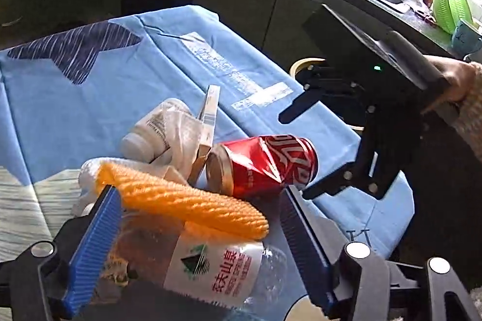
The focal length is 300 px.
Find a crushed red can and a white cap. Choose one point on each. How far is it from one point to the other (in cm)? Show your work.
Crushed red can: pixel (254, 166), depth ≈ 27.8 cm
White cap: pixel (135, 148), depth ≈ 30.4 cm
Gap across the image ≈ 11.9 cm
Depth gap = 30.4 − 27.8 = 2.6 cm
Straight-line distance = √(gap across the image² + depth gap²) = √(11.9² + 2.6²) = 12.2 cm
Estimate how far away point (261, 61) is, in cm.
51.2
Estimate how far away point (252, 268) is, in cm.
20.3
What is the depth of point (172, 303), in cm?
22.8
